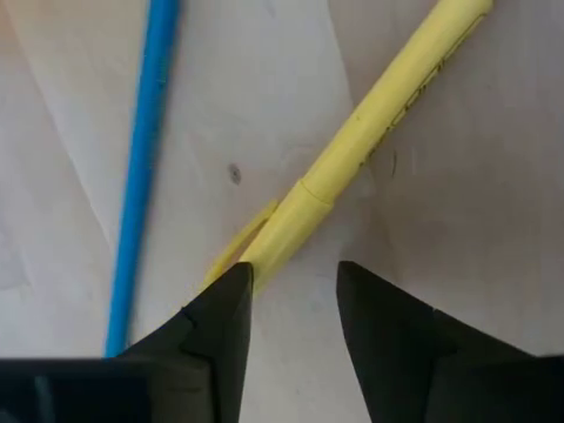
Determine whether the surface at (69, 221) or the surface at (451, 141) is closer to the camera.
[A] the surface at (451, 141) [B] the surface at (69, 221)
[A] the surface at (451, 141)
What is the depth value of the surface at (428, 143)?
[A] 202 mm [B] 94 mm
[B] 94 mm
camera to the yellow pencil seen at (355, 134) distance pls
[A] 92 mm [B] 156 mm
[A] 92 mm
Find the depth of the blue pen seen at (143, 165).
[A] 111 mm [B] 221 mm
[A] 111 mm
